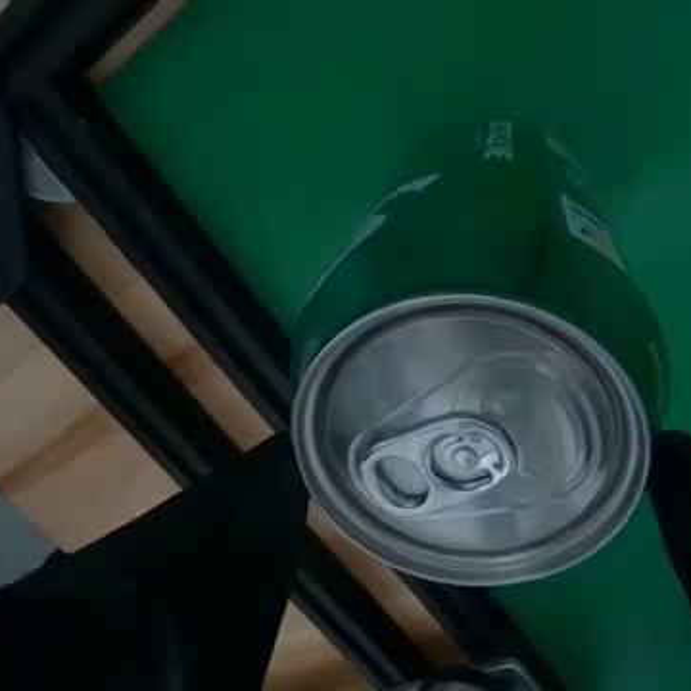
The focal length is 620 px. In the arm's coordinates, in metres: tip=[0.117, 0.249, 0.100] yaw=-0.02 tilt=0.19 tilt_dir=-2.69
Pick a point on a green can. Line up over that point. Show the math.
Green can: pixel (482, 361)
Going straight down, the gripper lands at: (474, 460)
Error right in the picture ≈ 0.001 m
Error up in the picture ≈ 0.025 m
Picture right, in the arm's axes = (cos(yaw), sin(yaw)) = (cos(-0.02), sin(-0.02)) = (1.000, -0.020)
Picture up, in the arm's axes = (-sin(yaw), cos(yaw)) = (0.020, 1.000)
Move = error right · picture right + error up · picture up = 0.001 · (1.000, -0.020) + 0.025 · (0.020, 1.000) = (0.002, 0.025) m
Goal = tip + move = (0.117, 0.249) + (0.002, 0.025) = (0.119, 0.274) m
Distance to move = √(0.002² + 0.025²) = 0.025 m
Lined up already (within 0.02 m)? 0.025 ≥ 0.02, so no
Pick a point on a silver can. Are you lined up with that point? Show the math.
Silver can: pixel (475, 434)
Going straight down, the gripper lands at: (474, 460)
Error right in the picture ≈ 0.001 m
Error up in the picture ≈ 0.014 m
Picture right, in the arm's axes = (cos(yaw), sin(yaw)) = (cos(-0.02), sin(-0.02)) = (1.000, -0.020)
Picture up, in the arm's axes = (-sin(yaw), cos(yaw)) = (0.020, 1.000)
Move = error right · picture right + error up · picture up = 0.001 · (1.000, -0.020) + 0.014 · (0.020, 1.000) = (0.001, 0.014) m
Goal = tip + move = (0.117, 0.249) + (0.001, 0.014) = (0.118, 0.263) m
Distance to move = √(0.001² + 0.014²) = 0.014 m
Lined up (within 0.02 m)? 0.014 < 0.02, so yes
